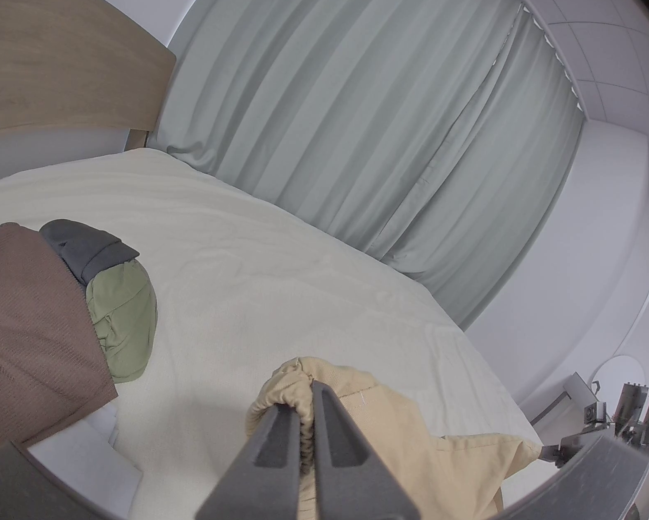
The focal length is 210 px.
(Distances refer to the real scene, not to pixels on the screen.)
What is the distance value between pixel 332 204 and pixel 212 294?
3.171ft

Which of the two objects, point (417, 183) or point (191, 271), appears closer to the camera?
point (191, 271)

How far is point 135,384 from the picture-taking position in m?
0.142

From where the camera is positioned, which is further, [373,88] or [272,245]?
[373,88]

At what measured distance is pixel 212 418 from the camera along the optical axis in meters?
0.165

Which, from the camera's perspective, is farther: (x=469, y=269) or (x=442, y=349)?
(x=469, y=269)

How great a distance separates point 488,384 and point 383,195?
106.9 cm

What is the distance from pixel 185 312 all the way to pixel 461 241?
66.00 inches

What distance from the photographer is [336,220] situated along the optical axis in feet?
4.009

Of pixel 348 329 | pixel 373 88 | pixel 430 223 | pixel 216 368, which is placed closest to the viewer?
pixel 216 368

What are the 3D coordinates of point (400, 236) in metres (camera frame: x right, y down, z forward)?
(0.503, -0.158, 1.390)

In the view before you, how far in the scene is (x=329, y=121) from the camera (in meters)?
0.977

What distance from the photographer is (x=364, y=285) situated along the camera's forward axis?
78.7 cm

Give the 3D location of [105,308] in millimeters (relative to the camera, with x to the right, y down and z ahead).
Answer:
(-218, 46, 146)

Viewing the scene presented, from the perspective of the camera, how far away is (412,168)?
3.828ft

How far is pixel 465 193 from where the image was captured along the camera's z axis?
124.6 cm

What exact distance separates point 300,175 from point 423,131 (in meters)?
0.735

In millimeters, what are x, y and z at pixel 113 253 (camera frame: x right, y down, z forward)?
(-270, -13, 199)

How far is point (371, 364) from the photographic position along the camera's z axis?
392mm

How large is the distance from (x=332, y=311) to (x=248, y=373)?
10.90 inches

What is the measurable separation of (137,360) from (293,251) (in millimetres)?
540

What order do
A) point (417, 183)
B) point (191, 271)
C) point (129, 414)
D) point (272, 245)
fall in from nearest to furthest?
1. point (129, 414)
2. point (191, 271)
3. point (272, 245)
4. point (417, 183)

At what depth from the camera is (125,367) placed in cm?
14.0
